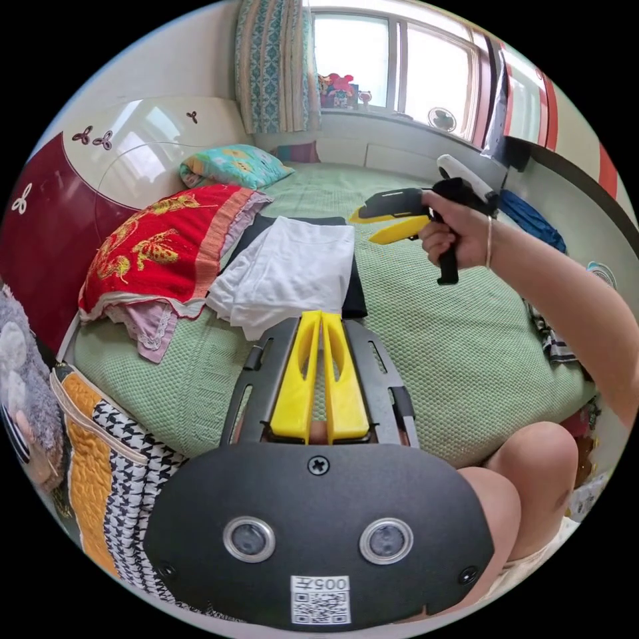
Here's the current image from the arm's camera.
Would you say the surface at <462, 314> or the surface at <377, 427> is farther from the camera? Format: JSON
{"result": "surface at <462, 314>"}
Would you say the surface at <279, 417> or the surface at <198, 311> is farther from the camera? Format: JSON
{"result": "surface at <198, 311>"}
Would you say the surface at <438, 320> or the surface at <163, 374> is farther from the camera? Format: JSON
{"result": "surface at <438, 320>"}
